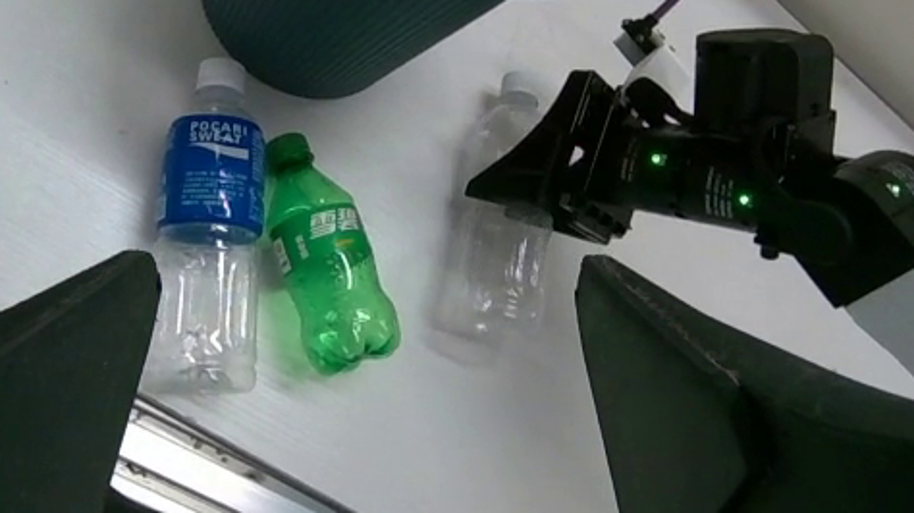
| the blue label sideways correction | left by 101 mm |
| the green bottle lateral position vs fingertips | left by 42 mm |
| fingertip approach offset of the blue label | 217 mm |
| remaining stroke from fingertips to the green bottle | 195 mm |
